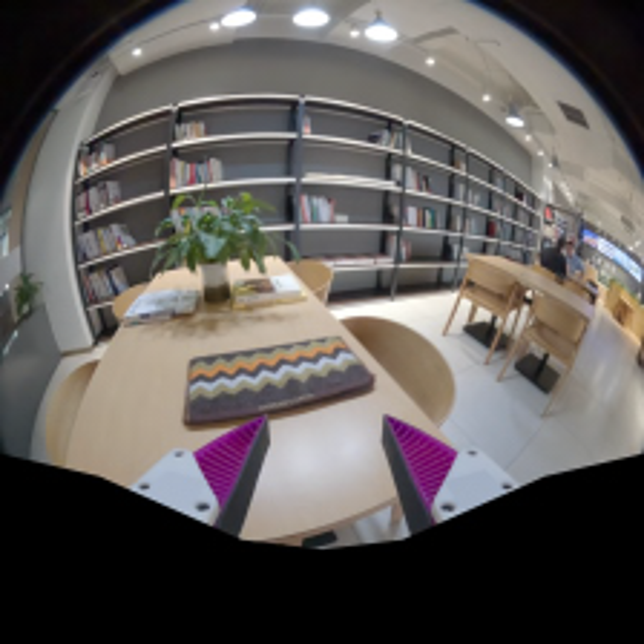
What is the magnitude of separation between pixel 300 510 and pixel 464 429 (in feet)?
4.36

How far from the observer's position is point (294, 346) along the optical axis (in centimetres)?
54.7

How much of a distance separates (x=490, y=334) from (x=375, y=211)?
1.75m

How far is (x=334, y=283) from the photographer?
9.068 ft

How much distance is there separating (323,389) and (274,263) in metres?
0.93

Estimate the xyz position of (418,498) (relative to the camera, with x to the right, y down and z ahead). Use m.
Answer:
(0.036, 0.066, 0.071)

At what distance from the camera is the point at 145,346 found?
538 millimetres

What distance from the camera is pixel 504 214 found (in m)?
3.11

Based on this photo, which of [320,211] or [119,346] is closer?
[119,346]

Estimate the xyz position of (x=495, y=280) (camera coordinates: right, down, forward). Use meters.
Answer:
(1.322, -0.313, 1.568)

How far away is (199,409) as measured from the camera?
36.4 centimetres

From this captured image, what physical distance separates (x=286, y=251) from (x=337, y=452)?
2241 mm

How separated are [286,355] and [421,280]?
122.47 inches

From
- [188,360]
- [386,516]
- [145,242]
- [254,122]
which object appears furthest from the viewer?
[145,242]

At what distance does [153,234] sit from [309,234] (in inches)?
60.10

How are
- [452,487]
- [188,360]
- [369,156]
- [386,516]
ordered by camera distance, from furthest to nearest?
[369,156], [386,516], [188,360], [452,487]

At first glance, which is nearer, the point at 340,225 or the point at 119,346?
the point at 119,346

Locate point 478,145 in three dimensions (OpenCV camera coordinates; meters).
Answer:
(2.264, -2.554, 2.373)

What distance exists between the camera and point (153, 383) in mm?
425

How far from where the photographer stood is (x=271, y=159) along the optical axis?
1.90 metres

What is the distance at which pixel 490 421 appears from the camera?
121.1 cm

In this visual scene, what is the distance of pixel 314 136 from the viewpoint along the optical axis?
5.434 ft

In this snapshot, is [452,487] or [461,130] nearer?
[452,487]
